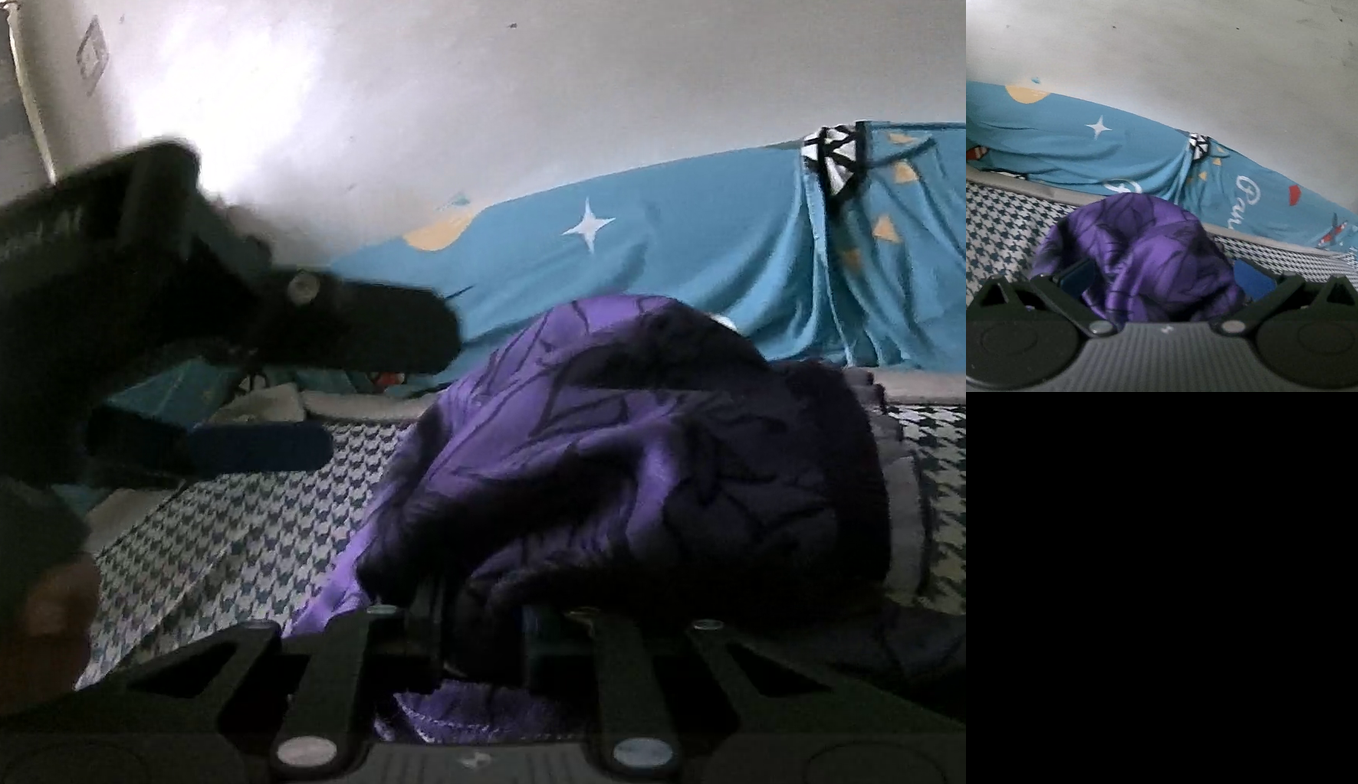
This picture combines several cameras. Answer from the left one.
Need depth of the surface at <621, 38> from the camera. Report lengths in centimetres. Use a full sentence. From the look of it, the surface at <621, 38> is 43.6 centimeters from the camera.
Work out how far the surface at <745, 153> is from the camera's viewpoint. Report lengths in centimetres. Use a full sentence. Looking through the camera, the surface at <745, 153> is about 37.9 centimeters away.
Is it the case that the surface at <128, 592> is closer to the camera than the surface at <368, 193>? Yes
How far away from the viewer does the surface at <892, 399> sit? Report lengths in centimetres. Use a full sentence. The image puts the surface at <892, 399> at a depth of 30.2 centimeters.
Tell me which of the surface at <892, 287> and the surface at <929, 578> sits nearer to the lens. Use a full sentence. Between the surface at <929, 578> and the surface at <892, 287>, the nearer to the camera turns out to be the surface at <929, 578>.
How far apart, point to point, are the surface at <745, 153> and the surface at <128, 592>? Report lengths in centimetres. Use a full sentence. Measured point to point, the surface at <745, 153> and the surface at <128, 592> are 62.3 centimeters apart.
Now find how far the surface at <621, 38> is from the surface at <892, 399>. Report lengths in centimetres. Use a full sentence. A string stretched from the surface at <892, 399> to the surface at <621, 38> would measure 37.3 centimeters.
